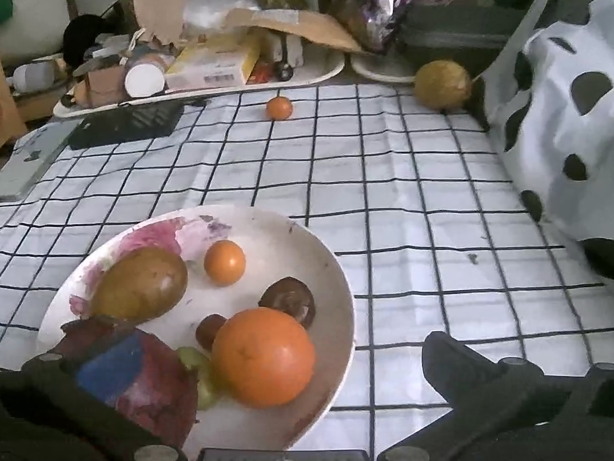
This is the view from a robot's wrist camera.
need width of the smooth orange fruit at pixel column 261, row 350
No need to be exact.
I'd estimate 0.05 meters.
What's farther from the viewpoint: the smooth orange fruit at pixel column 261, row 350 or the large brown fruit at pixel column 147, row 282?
The large brown fruit is deeper.
